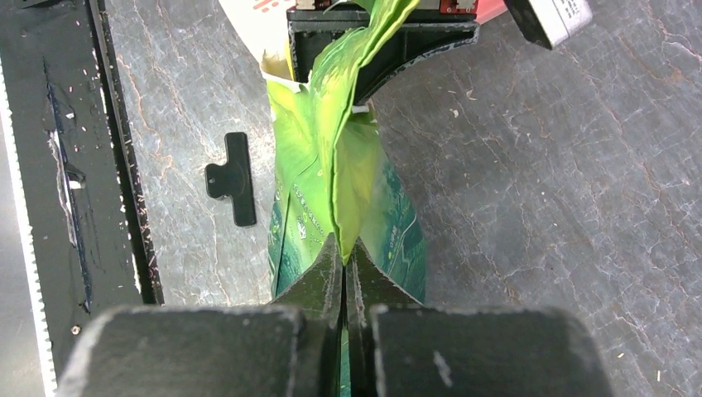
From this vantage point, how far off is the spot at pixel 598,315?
34 cm
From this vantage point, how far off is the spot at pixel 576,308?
34 cm
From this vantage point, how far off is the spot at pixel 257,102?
39 cm
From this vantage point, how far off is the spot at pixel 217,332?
3 cm
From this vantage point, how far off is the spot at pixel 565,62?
36 cm
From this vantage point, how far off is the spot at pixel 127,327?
3 cm
